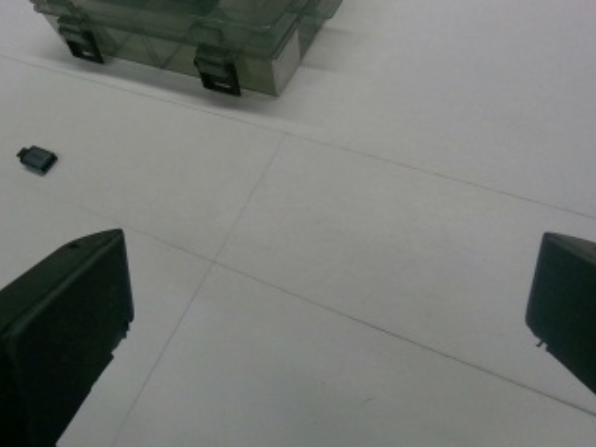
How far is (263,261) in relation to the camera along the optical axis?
0.700 feet

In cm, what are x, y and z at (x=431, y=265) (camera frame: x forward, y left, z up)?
(20.2, -6.6, -2.1)

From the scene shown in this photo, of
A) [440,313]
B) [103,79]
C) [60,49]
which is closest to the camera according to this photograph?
[440,313]

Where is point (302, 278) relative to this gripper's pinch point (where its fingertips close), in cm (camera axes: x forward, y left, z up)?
(9.4, 0.4, -2.2)

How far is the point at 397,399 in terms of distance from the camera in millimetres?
176

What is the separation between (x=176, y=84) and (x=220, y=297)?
163mm

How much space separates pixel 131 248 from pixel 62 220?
0.173 feet

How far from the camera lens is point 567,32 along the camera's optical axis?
0.269 metres

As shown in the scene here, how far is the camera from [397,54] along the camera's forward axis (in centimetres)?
27.4

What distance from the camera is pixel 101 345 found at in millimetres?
77

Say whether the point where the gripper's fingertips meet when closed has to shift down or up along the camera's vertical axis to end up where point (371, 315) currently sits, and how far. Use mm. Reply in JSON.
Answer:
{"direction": "down", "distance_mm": 38}

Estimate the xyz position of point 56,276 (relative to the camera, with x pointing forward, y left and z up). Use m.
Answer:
(0.067, 0.041, -0.009)

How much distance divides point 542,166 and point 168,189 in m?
0.212

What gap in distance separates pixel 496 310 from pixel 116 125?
9.99 inches

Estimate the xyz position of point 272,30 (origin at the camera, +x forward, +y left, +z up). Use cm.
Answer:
(22.3, 1.4, 10.7)

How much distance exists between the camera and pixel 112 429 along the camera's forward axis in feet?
0.596

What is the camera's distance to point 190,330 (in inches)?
7.86

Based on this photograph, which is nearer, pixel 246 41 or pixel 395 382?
pixel 395 382

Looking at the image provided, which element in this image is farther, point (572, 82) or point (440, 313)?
point (572, 82)

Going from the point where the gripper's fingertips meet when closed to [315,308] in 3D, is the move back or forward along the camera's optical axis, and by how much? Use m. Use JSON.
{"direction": "forward", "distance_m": 0.086}

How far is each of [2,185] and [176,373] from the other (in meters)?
0.178

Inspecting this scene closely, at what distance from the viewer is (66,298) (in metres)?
0.066

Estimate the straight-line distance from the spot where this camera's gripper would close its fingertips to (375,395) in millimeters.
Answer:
99

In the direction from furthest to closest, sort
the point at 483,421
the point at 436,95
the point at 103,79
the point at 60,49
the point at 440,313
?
the point at 60,49
the point at 103,79
the point at 436,95
the point at 440,313
the point at 483,421

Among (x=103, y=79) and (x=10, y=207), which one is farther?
(x=103, y=79)

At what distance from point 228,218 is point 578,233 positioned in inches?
7.08

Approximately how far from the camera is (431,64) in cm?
26.7
